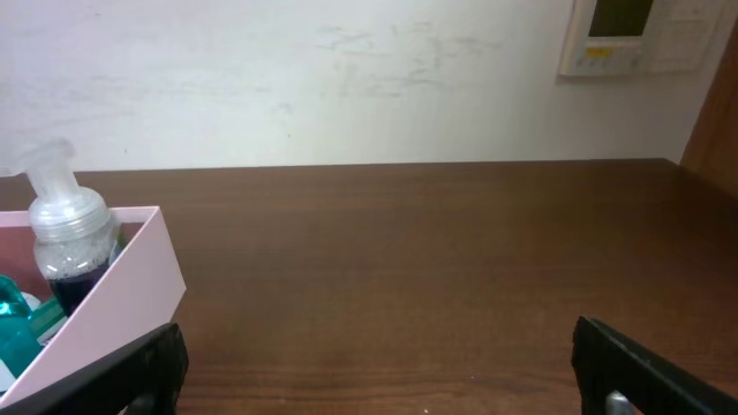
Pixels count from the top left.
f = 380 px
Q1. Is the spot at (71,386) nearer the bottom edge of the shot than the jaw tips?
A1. Yes.

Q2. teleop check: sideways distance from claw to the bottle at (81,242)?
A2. For the bottle at (81,242): 19.6 cm left.

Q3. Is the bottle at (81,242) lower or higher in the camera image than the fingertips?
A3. The bottle at (81,242) is higher in the camera image.

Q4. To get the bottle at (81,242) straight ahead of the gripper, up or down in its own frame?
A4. It's down.

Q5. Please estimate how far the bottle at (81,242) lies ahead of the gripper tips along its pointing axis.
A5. Approx. 14.8 cm.

